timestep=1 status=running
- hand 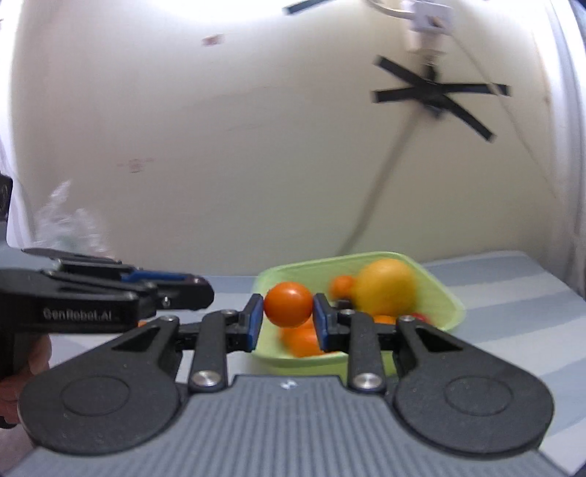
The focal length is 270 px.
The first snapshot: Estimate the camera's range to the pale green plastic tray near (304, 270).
12.8 inches
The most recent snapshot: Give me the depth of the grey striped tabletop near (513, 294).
9.7 inches
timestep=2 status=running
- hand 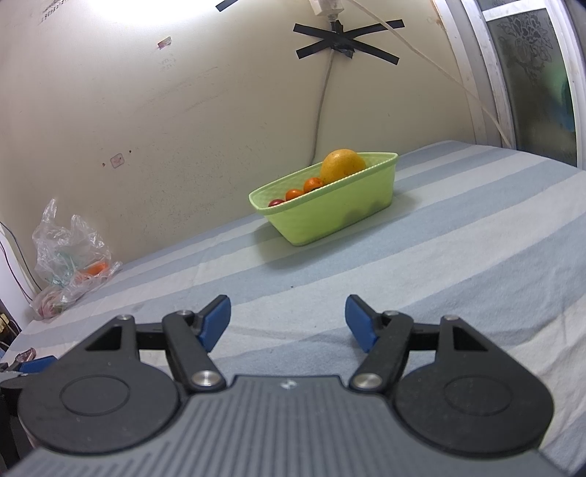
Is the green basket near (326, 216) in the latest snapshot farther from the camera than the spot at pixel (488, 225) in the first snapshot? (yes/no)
no
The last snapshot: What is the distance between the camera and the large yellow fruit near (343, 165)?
13.1 inches
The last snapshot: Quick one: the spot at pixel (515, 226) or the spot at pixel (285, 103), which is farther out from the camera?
the spot at pixel (285, 103)
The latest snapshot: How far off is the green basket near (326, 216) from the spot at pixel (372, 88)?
13.1 inches
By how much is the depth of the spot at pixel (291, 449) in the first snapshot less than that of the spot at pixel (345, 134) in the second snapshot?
17.5 inches
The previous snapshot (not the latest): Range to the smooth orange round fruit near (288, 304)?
5.5 inches
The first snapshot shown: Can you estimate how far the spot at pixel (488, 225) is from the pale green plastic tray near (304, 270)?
12.2 inches
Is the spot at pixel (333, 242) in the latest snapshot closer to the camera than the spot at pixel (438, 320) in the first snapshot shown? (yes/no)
no
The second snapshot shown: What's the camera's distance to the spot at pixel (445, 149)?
16.6 inches
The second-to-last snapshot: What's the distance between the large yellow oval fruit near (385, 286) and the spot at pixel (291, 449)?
8.8 inches
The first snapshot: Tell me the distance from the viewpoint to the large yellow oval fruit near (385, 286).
9.4 inches
